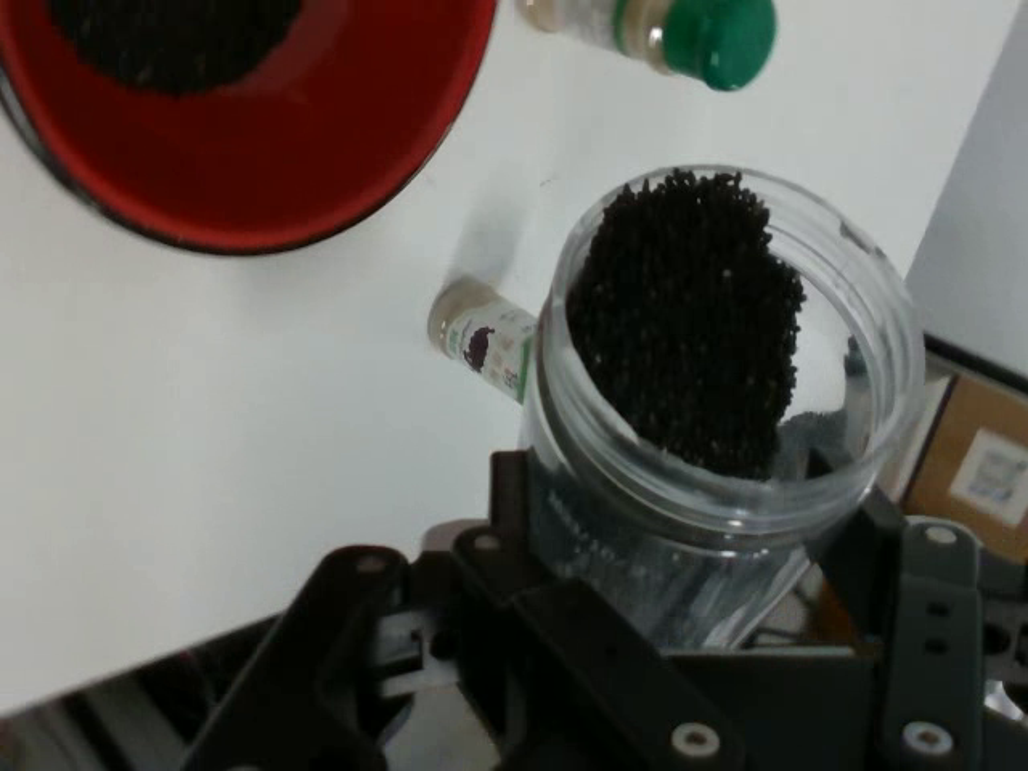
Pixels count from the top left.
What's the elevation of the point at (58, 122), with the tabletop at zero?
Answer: 0.061 meters.
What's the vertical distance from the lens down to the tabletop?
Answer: 0.305 meters.
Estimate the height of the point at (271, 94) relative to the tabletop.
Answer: 0.017 meters.
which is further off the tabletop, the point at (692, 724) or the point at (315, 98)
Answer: The point at (692, 724).
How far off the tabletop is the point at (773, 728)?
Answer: 0.276 meters.
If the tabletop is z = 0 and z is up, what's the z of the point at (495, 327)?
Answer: 0.035 meters.
